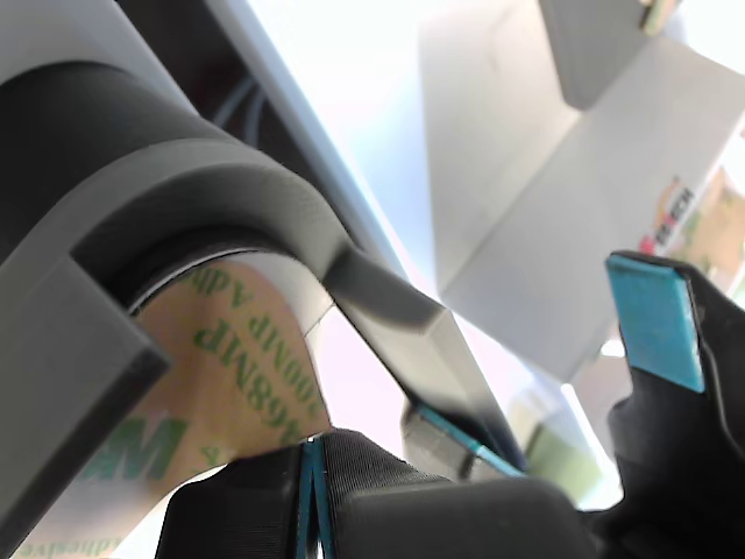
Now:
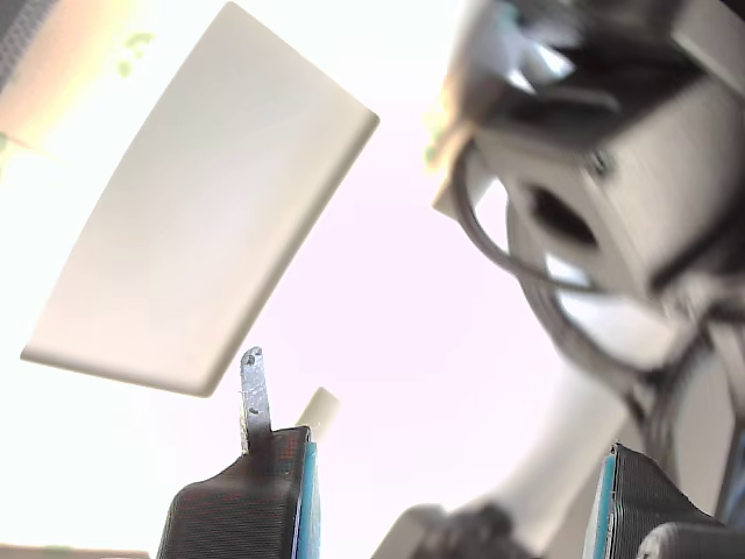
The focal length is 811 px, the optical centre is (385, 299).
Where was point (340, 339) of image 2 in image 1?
out of view
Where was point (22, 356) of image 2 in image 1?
out of view
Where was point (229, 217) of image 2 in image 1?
out of view
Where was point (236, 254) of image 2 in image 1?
out of view
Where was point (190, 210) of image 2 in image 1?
out of view
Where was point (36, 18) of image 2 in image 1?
out of view
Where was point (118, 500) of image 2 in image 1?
out of view
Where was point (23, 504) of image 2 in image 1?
out of view
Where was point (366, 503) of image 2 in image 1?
out of view
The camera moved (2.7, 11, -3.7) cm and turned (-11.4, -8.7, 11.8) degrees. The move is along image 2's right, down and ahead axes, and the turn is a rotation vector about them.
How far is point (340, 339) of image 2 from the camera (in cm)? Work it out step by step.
Match in image 1: out of view, so can't triangulate
Estimated depth ≈ 29.1 cm
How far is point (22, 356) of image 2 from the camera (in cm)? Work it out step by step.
Match in image 1: out of view, so can't triangulate
Estimated depth ≈ 18.9 cm
